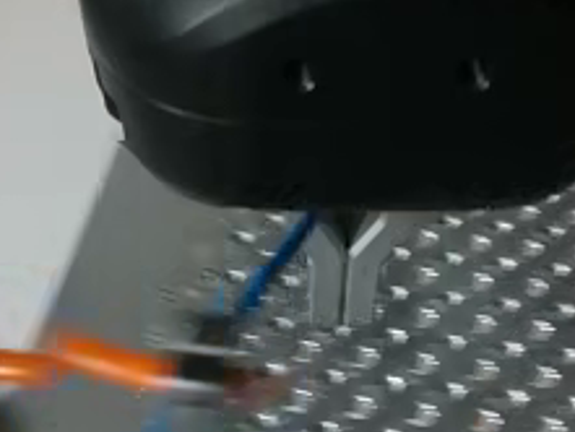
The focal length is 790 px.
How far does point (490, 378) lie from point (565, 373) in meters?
0.026

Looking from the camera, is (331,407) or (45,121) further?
(45,121)

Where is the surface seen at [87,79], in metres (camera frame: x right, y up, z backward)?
(-0.099, 0.067, -0.397)

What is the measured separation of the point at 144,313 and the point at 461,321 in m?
0.112

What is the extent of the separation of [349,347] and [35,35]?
0.852 ft

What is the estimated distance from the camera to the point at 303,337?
0.271 meters

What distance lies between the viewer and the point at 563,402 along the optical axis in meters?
0.257

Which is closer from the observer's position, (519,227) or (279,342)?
(279,342)

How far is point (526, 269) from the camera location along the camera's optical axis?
29.8 cm

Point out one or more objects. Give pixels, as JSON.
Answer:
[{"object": "blurred orange clip", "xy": [37, 360]}, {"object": "cable", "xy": [271, 269]}]

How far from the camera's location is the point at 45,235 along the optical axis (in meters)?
0.314

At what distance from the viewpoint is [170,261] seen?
0.295m

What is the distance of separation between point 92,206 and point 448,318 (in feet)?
0.476

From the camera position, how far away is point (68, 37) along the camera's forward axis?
42.4 cm

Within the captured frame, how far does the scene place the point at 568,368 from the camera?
0.875 ft

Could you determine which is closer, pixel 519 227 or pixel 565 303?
pixel 565 303

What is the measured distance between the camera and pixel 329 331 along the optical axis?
273mm

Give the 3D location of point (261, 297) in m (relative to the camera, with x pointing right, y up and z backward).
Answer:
(-0.009, -0.030, -0.283)
